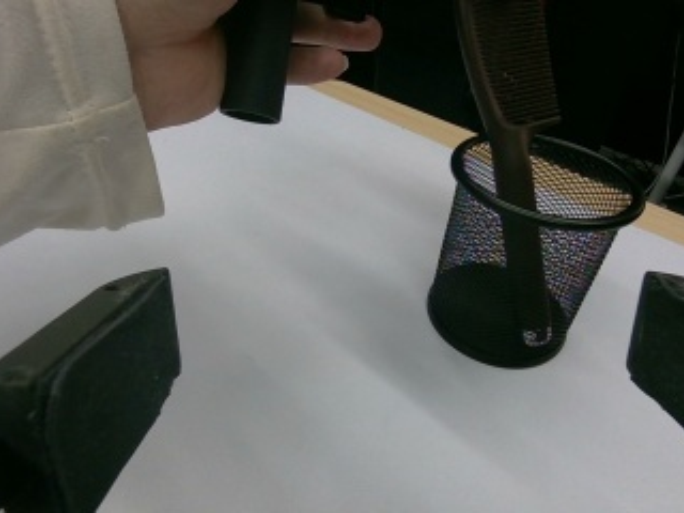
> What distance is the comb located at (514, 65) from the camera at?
187 mm from the camera.
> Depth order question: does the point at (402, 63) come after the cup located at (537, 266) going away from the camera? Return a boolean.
True
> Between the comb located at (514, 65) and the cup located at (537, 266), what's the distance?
About 86 mm.
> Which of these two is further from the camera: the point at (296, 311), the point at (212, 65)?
I think the point at (296, 311).
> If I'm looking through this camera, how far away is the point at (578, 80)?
It's about 1411 mm away.
